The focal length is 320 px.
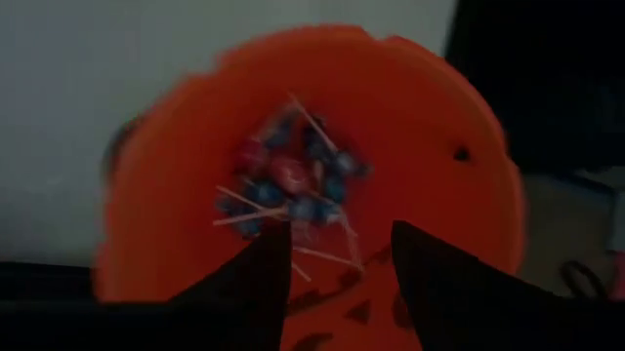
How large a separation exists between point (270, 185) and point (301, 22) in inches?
5.12

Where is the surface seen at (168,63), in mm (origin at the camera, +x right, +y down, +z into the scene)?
(-108, -85, 232)

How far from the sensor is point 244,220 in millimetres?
238

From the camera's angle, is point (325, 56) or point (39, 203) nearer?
point (325, 56)

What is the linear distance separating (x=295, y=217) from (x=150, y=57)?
0.16 metres

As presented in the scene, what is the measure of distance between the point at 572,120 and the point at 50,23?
55.6 cm

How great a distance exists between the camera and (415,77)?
0.14 meters

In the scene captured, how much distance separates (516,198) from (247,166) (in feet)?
0.55

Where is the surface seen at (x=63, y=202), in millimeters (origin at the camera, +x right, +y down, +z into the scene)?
(-190, 18, 236)

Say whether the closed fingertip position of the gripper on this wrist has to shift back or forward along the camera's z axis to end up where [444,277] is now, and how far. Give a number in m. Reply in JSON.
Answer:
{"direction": "back", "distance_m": 0.040}

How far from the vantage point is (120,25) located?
220 mm

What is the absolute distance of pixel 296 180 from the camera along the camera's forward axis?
0.776ft

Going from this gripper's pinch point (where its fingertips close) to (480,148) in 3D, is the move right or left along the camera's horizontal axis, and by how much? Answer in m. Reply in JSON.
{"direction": "right", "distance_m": 0.074}

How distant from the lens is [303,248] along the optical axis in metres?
0.26

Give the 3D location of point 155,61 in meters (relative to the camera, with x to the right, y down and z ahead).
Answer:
(-0.117, -0.085, 0.230)

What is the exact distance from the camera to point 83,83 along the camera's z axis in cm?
22.2

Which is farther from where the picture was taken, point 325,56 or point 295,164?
point 295,164

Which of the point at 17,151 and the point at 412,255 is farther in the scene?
the point at 17,151

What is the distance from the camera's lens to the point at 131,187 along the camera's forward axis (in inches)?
5.02

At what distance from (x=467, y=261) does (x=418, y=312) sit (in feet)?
0.07

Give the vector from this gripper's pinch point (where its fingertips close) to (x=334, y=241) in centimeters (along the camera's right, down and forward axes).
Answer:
(0.6, 3.3, 15.1)

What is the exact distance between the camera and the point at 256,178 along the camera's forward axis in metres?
0.24

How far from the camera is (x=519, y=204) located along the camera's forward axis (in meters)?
0.16

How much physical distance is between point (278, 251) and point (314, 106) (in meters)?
0.15

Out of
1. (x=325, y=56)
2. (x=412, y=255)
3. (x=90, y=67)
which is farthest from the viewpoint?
(x=90, y=67)

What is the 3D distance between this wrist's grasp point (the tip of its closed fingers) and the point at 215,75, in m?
0.08

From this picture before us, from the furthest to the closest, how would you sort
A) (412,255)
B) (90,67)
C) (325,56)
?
(90,67), (325,56), (412,255)
